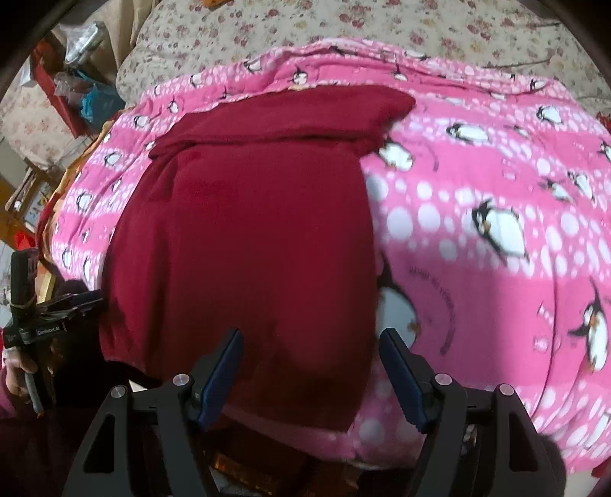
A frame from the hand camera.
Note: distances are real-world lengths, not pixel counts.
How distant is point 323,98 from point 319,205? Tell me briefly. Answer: Going straight from point 319,205 to point 323,98 covers 18.2 centimetres.
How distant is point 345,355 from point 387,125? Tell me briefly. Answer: Going straight from point 387,125 to point 345,355 covers 22.4 centimetres.
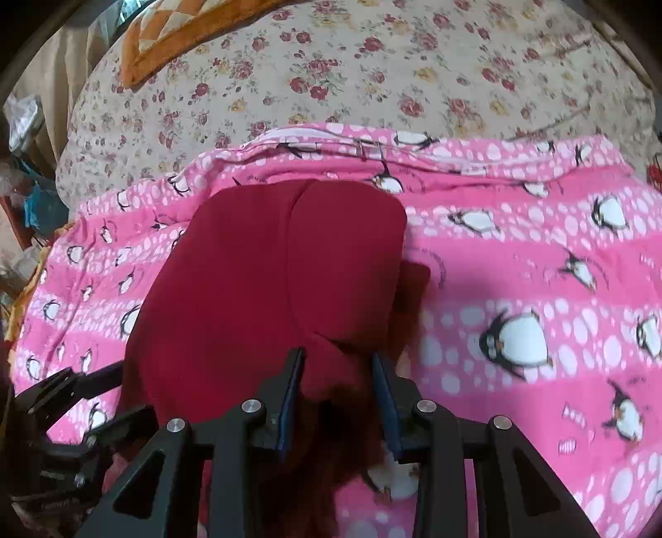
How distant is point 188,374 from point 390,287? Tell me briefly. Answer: Going straight from point 390,287 to point 188,374 covers 12.6 centimetres.
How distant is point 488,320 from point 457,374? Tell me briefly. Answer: Going straight from point 457,374 to point 488,320 covers 4.7 centimetres.
